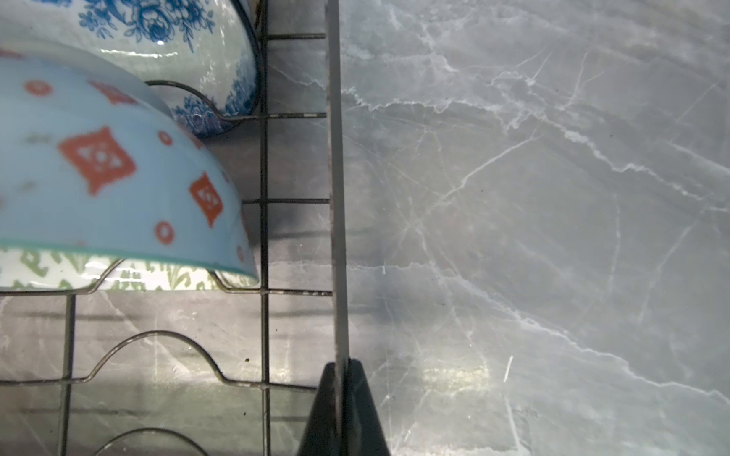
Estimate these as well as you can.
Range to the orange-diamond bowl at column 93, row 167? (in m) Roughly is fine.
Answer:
~0.05 meters
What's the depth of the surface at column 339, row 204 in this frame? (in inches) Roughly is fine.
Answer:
~6 inches
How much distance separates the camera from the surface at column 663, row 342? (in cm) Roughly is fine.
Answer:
~14 centimeters
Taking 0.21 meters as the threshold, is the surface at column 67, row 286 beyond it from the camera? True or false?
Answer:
false
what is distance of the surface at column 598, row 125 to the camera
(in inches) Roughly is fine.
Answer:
~6 inches
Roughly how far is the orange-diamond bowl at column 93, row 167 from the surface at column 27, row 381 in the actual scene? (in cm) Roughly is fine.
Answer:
~18 centimeters
